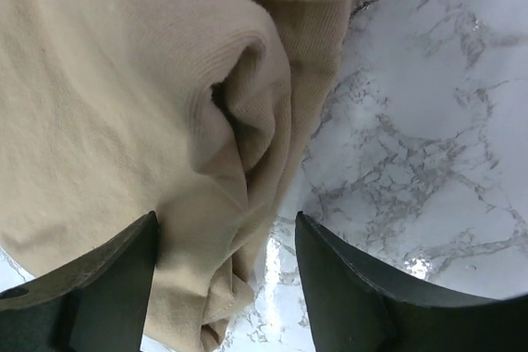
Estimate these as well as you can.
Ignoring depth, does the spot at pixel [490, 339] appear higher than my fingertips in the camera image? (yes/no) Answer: No.
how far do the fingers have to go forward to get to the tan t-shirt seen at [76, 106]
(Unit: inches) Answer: The tan t-shirt seen at [76, 106] is 1.2 inches ahead.
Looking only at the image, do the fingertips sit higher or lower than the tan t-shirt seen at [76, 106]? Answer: The fingertips are lower in the image.
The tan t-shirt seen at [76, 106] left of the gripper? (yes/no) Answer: Yes.
